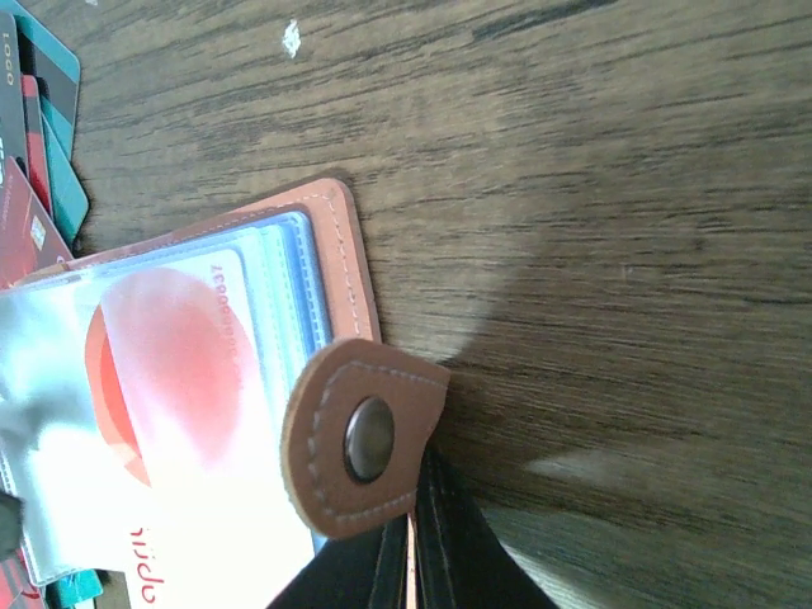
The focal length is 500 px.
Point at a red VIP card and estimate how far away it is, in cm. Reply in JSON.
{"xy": [32, 246], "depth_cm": 17.3}
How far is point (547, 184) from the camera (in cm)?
7.3
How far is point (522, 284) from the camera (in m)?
0.079
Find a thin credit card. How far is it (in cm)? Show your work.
Pixel: (38, 164)
Edges: (26, 75), (42, 203)
Apparent size = sqrt((42 - 26)^2 + (203 - 75)^2) = 129 px
Physical size: about 4.0 cm
Distance from the camera = focal length * physical size / apparent size = 500 * 4.0 / 129 = 15.5 cm
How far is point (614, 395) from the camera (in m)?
0.074
